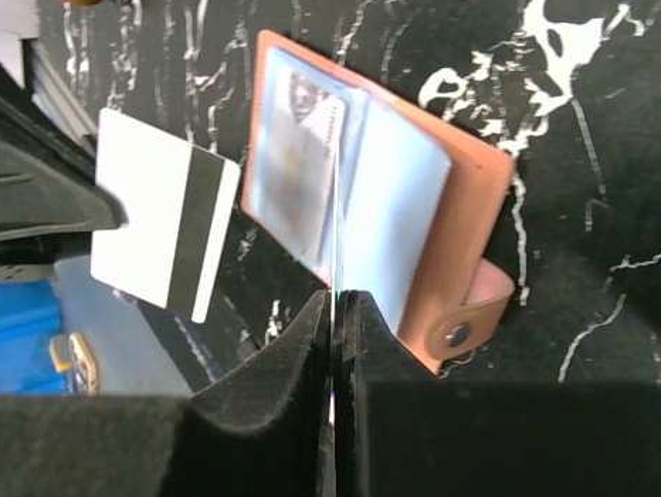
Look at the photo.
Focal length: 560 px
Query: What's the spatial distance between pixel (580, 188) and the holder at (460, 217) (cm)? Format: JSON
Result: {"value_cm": 4.7}
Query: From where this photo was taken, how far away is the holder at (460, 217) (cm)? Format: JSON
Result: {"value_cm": 20.4}
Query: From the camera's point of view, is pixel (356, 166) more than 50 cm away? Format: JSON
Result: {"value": false}
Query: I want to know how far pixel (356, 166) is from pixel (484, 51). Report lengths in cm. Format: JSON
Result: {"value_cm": 7.4}
